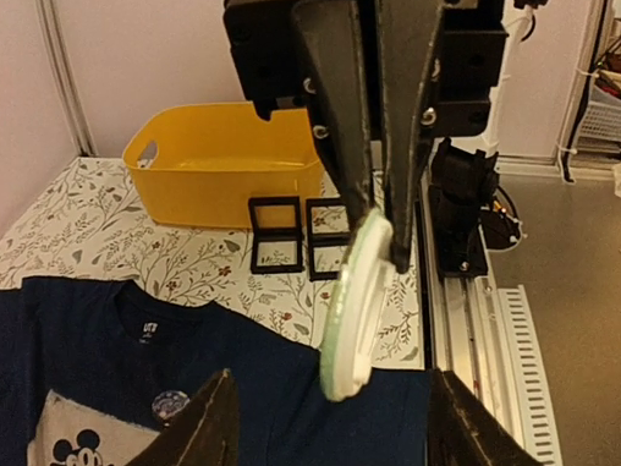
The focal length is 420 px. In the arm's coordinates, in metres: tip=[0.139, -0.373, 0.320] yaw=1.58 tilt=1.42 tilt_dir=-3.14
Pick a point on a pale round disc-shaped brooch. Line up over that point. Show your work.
Pale round disc-shaped brooch: pixel (355, 307)
Going straight down, the gripper lands at: (333, 390)
Error right in the image ≈ 0.005 m
Error up in the image ≈ 0.005 m
Image right, in the arm's axes = (cos(yaw), sin(yaw)) = (cos(1.58), sin(1.58)) = (-0.009, 1.000)
Image up, in the arm's axes = (-sin(yaw), cos(yaw)) = (-1.000, -0.009)
Move = error right × image right + error up × image up = 0.005 × (-0.009, 1.000) + 0.005 × (-1.000, -0.009) = (-0.005, 0.005) m
Goal = tip + move = (0.139, -0.373) + (-0.005, 0.005) = (0.134, -0.368) m
Distance to move = √((-0.005)² + 0.005²) = 0.007 m
Lined up before moving (within 0.02 m)? 0.007 < 0.02, so yes
